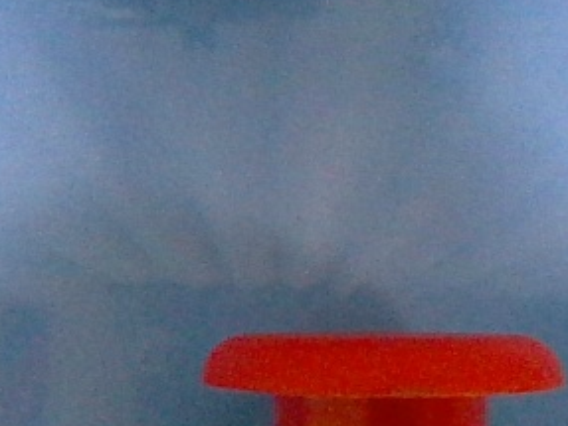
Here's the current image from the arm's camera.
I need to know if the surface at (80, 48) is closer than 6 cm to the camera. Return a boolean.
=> False
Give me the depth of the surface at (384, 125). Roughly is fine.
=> Around 12 cm
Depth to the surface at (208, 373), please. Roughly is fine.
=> Around 9 cm
